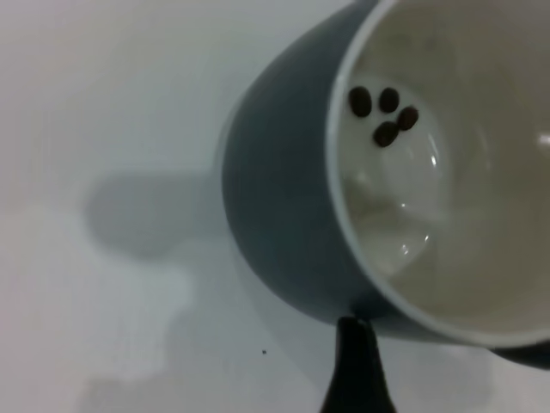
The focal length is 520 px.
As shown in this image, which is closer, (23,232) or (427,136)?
(23,232)

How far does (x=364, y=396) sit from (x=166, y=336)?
0.350ft

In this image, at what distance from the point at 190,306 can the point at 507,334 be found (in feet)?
0.360

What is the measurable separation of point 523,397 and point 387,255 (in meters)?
0.090

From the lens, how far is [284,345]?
7.65 inches

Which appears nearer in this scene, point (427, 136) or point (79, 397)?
point (79, 397)

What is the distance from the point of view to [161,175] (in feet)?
0.600

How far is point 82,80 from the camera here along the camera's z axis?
6.93 inches

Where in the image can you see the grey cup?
(284, 197)

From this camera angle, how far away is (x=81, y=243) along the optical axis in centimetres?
17.6

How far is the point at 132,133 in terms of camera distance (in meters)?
0.180

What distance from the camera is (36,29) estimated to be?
17.2 centimetres

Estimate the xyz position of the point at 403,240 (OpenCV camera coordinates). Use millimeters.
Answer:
(50, 11, 199)

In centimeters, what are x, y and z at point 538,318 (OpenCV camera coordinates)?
(5.8, 2.3, 11.4)

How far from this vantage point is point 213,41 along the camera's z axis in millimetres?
187

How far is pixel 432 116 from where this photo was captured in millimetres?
193

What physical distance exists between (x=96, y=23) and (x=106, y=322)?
3.96 inches
